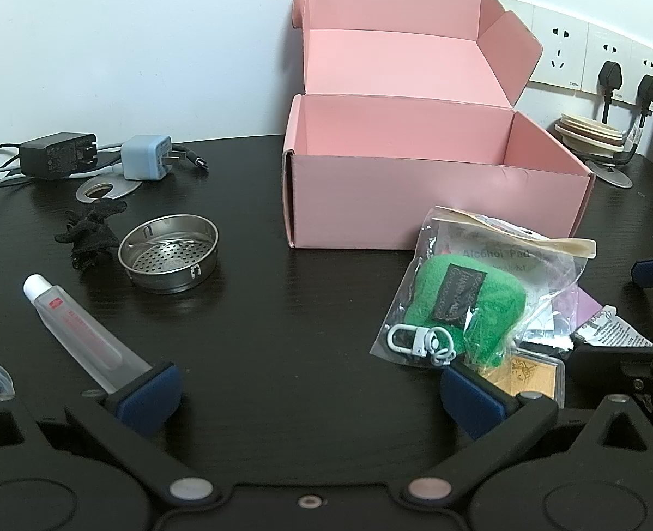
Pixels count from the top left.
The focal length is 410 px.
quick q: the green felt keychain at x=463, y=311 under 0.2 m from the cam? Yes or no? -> yes
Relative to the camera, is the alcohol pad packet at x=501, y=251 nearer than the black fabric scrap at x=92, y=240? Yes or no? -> yes
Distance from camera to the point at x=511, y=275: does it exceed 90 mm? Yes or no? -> yes
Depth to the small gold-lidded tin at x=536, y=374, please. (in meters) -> Somewhere near 0.15 m.
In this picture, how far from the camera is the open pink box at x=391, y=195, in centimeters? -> Roughly 21 cm from the viewpoint.
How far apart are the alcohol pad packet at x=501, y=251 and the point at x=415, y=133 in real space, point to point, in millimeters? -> approx 165 mm
